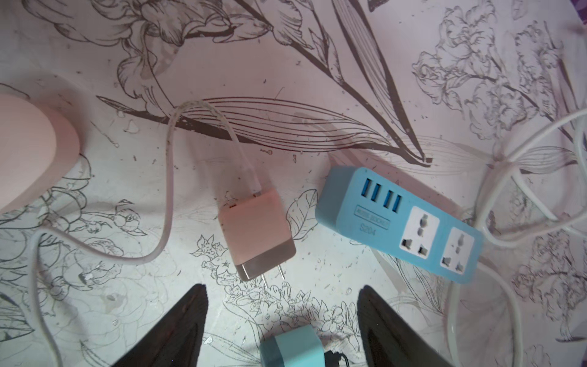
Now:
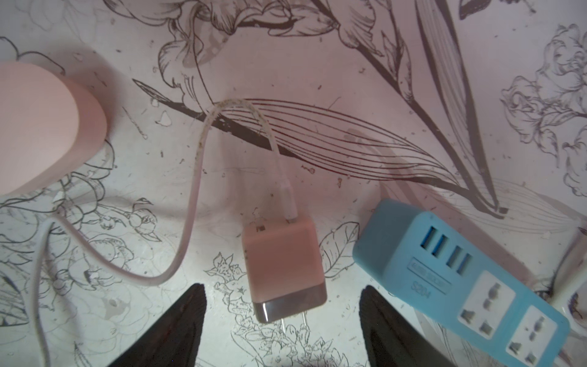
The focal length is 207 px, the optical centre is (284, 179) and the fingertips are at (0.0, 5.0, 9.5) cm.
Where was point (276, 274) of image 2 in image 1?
[250, 238]
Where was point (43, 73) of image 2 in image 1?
[12, 99]
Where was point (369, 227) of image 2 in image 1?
[324, 191]
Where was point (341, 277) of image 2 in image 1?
[308, 237]
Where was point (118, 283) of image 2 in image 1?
[113, 279]
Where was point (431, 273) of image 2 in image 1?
[373, 215]
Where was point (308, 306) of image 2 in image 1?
[282, 259]
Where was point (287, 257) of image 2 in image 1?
[258, 222]
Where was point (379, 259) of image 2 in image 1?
[332, 212]
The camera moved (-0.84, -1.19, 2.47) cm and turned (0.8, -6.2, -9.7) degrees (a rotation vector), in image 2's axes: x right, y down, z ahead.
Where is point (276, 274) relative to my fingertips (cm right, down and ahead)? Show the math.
In image 1: (250, 238)
Lens distortion: small
Without the rotation = (250, 238) rotated by (-0.8, 6.2, 9.7) degrees = (263, 236)
Shift in y = 236 - 274 = -38 px
Pixels from centre = 236 - 179 = 57 px
Depth = (focal length * move down - pixels from centre * move ahead) / shift = (207 * (-1.19) - 57 * 2.47) / (-38) = (-246.33 - 140.79) / (-38) = -387.12 / (-38) = 10.2 cm
Right of the camera ~ -0.4 cm
Down from the camera ~ 4.4 cm
Offset = (right, down, depth) - fingertips = (-0.4, 4.4, 10.2) - (0.0, 5.0, 9.5) = (-0.4, -0.6, 0.7) cm
Is that point where the fingertips would close? maybe
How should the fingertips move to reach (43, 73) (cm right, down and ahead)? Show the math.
In image 1: (12, 99)
Lens distortion: small
Without the rotation = (12, 99) rotated by (-0.8, 6.2, 9.7) degrees = (81, 74)
Shift in x = 81 - 43 = 38 px
Pixels from centre = 81 - 284 = -203 px
Depth = (focal length * move right - pixels from centre * move ahead) / shift = (207 * (-0.84) - (-203) * 2.47) / 38 = (-173.88 - (-501.41)) / 38 = 327.53 / 38 = 8.6 cm
Right of the camera ~ -10.1 cm
Down from the camera ~ -4.2 cm
Offset = (right, down, depth) - fingertips = (-10.1, -4.2, 8.6) - (0.0, 5.0, 9.5) = (-10.1, -9.2, -0.9) cm
Is that point where the fingertips would close? no
